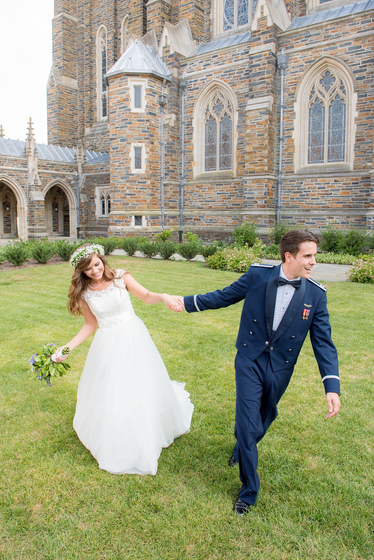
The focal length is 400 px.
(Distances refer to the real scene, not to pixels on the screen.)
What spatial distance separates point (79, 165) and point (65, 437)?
2225 centimetres

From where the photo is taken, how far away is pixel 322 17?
49.4ft

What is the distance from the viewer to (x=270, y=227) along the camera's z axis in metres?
15.4

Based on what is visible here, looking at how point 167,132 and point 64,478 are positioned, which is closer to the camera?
point 64,478

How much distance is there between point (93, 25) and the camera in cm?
2500

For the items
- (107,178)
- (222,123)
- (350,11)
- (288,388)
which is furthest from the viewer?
(107,178)

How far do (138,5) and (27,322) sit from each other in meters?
21.3

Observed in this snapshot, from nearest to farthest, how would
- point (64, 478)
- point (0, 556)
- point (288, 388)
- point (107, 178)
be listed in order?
point (0, 556)
point (64, 478)
point (288, 388)
point (107, 178)

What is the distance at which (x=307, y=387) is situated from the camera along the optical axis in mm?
4449

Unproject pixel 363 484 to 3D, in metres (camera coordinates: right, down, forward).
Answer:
(1.27, 1.48, 2.86)

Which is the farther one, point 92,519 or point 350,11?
point 350,11

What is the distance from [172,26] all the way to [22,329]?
1676cm

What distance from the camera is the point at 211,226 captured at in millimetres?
17766

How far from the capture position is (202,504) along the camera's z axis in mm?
2676

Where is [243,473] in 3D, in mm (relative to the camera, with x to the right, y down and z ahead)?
(372, 1270, 2602)

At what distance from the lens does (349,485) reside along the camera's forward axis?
2850 mm

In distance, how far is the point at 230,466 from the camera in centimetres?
313

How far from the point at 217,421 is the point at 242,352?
4.49 ft

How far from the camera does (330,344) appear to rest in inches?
101

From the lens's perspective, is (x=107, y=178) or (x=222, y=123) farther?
(x=107, y=178)

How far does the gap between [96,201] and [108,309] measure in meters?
21.1

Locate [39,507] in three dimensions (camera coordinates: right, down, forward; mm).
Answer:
(-998, 1541, 2688)

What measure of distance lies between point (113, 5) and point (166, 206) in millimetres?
14467
